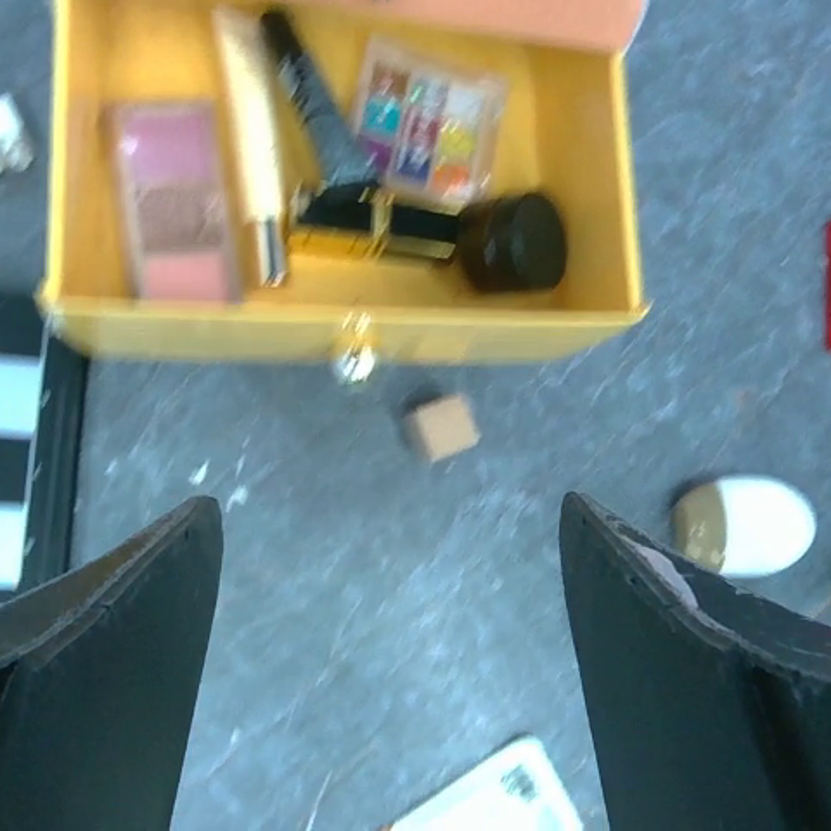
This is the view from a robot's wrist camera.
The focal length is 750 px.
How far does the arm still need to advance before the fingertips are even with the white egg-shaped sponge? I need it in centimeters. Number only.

16.2

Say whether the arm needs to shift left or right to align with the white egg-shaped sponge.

right

